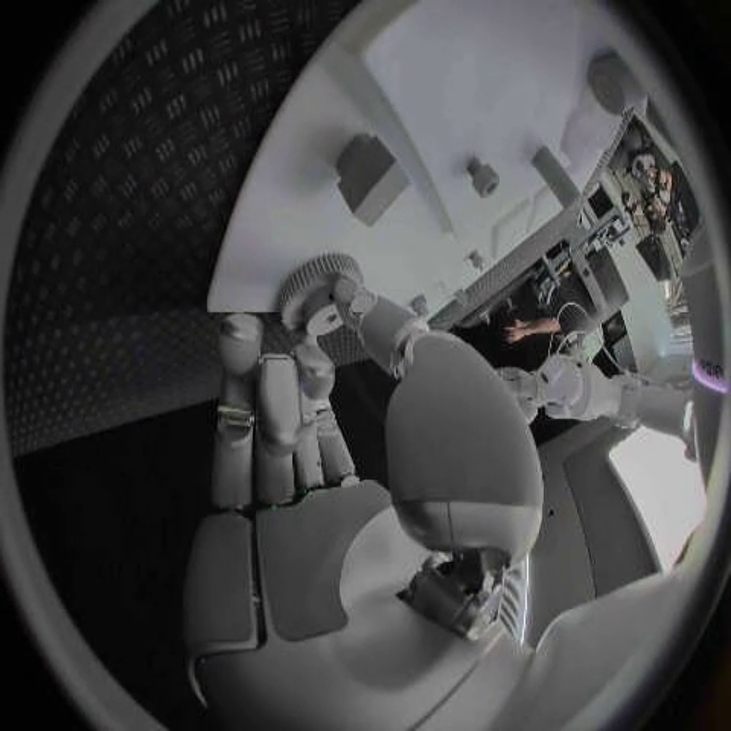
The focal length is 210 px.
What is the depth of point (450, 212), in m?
0.109
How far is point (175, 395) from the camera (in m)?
0.145
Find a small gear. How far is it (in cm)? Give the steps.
Location: (305, 290)
Edge pixels: (281, 314), (351, 257)
Apparent span = √((351 - 281)² + (314 - 257)²) = 90 px
True span ≈ 5.2 cm
Depth = focal length · true span / apparent span = 210 · 5.2 / 90 = 12.1 cm
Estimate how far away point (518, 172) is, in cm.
9.5
